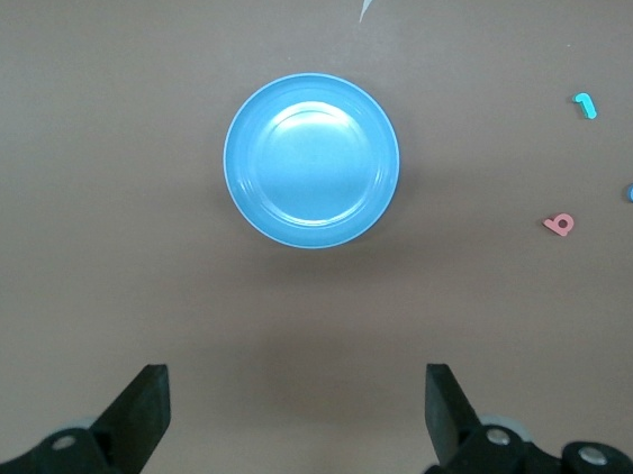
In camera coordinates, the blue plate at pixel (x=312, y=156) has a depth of 50.9 centimeters.
